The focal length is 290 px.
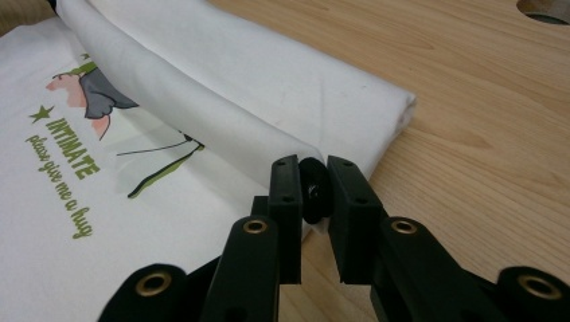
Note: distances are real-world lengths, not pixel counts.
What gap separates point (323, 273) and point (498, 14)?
24.8 centimetres

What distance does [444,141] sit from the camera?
0.159m

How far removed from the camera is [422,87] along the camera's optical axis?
186 mm

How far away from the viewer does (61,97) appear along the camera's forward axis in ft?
0.686

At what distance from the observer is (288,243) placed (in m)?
0.075

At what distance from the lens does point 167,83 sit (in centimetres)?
16.3

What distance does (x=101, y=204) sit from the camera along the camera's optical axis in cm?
15.1

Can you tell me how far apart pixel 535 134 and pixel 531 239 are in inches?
2.56

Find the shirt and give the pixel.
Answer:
[222,87]

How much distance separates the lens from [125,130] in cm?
18.2

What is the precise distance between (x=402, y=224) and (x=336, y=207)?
0.064 feet

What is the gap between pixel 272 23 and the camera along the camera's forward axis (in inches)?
9.83

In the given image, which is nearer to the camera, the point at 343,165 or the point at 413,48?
the point at 343,165

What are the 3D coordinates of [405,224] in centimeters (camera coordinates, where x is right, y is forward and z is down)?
(3.0, 7.2, 1.6)

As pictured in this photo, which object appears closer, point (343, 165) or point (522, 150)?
point (343, 165)

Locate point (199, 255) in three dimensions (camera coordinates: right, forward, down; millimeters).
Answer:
(-37, 127, 42)

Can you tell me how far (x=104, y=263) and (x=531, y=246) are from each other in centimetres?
18.6

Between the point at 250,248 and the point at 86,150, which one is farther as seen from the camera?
the point at 86,150
